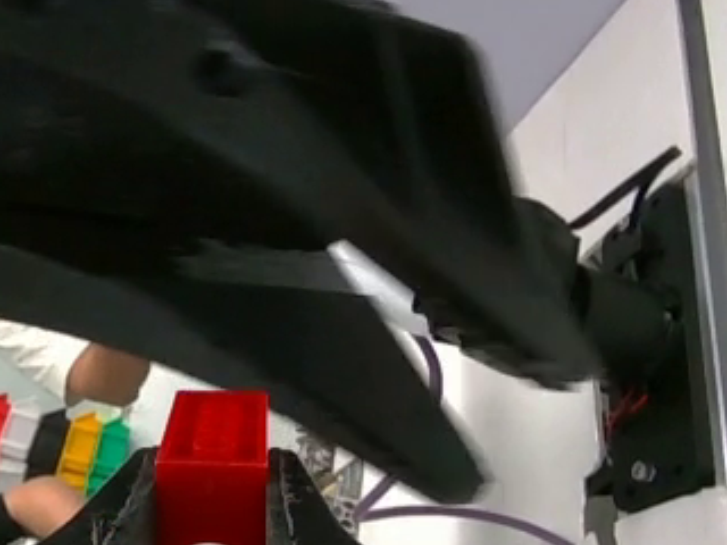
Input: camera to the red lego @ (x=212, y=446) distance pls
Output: 0.129 metres
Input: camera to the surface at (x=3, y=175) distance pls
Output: 0.174 metres
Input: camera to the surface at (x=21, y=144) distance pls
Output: 0.171 metres
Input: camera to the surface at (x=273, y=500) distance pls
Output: 0.113 metres
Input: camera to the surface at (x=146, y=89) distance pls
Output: 0.153 metres
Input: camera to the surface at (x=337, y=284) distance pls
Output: 0.207 metres
